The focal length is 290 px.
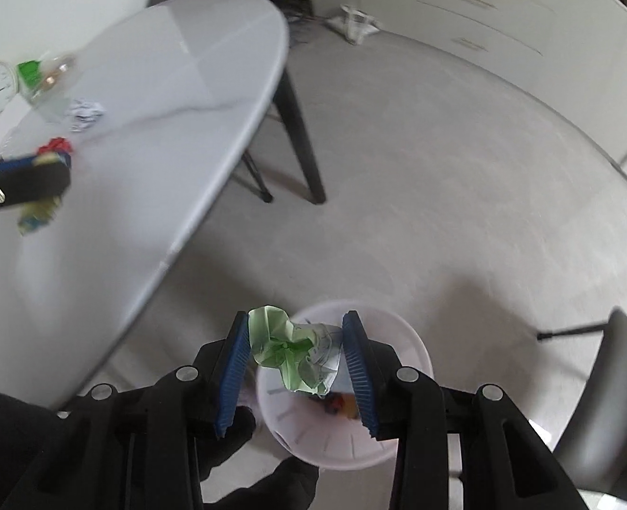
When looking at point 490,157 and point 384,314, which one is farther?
point 490,157

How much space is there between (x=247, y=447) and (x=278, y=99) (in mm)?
1029

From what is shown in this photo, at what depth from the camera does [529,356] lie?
2.589ft

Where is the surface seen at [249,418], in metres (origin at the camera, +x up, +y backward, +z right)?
(-0.485, -0.753, -0.180)

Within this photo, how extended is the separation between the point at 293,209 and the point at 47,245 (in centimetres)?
89.7

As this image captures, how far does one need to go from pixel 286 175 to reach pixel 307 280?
0.457 meters

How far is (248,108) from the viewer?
283mm

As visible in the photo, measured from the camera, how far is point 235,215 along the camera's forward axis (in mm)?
1120

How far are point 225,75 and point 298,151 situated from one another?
19.20 inches

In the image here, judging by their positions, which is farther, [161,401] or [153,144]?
[153,144]

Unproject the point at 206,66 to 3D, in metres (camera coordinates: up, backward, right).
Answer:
(0.271, -0.336, -0.150)

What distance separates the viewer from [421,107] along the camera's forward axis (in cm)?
123.3

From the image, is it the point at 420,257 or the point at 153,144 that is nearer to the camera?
the point at 153,144

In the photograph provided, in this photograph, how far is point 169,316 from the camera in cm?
99.2

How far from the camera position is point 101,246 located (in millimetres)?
244

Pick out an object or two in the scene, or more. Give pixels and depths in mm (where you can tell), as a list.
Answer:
- white bin (409,361)
- green wad (282,342): 114 mm

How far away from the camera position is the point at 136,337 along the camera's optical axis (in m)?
0.973

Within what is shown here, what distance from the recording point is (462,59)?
135.5 cm
